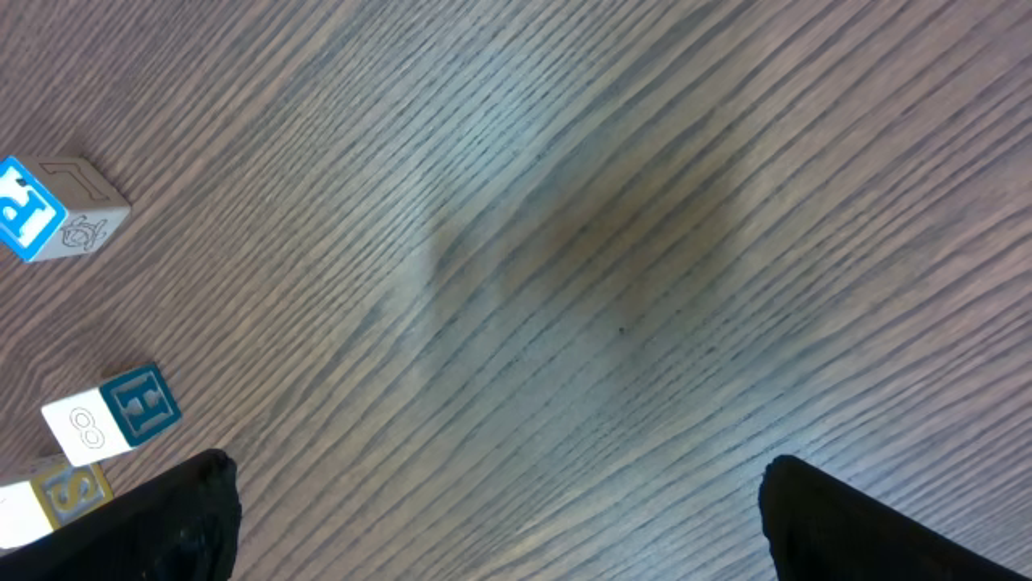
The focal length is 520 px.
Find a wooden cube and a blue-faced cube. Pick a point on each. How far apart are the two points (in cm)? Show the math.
Wooden cube: pixel (52, 491), depth ≈ 23.9 cm
Blue-faced cube: pixel (113, 417), depth ≈ 22.0 cm
Gap across the image ≈ 5.7 cm
Depth gap = 23.9 - 22.0 = 1.9 cm
Distance = √(gap across the image² + depth gap²) = √(5.7² + 1.9²) = 6.0 cm
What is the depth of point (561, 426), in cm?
22.6
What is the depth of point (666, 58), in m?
0.19
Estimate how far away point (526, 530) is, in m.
0.24
